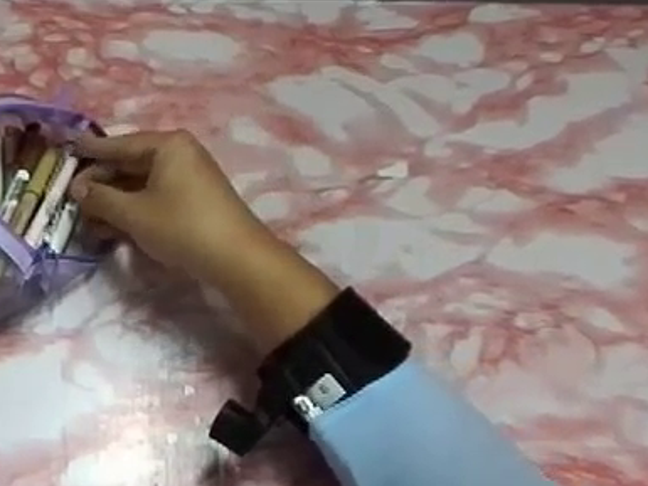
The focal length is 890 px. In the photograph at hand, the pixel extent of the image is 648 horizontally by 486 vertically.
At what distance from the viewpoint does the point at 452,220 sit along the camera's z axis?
28.99 inches

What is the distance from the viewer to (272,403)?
53.6 cm

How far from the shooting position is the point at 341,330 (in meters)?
0.547

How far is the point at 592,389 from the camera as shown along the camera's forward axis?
68.6cm

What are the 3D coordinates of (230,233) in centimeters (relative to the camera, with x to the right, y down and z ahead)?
(-5.7, -0.6, 56.0)

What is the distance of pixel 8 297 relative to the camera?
56.1 centimetres

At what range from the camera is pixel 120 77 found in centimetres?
73.8

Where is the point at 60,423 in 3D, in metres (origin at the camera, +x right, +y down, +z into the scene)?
(-0.168, 0.120, 0.567)

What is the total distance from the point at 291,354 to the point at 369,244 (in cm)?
18.6

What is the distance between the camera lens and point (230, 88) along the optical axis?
757mm

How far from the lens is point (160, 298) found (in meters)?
0.637

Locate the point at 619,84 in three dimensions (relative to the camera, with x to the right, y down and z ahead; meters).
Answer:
(0.241, -0.137, 0.860)

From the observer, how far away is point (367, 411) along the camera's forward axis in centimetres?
53.3
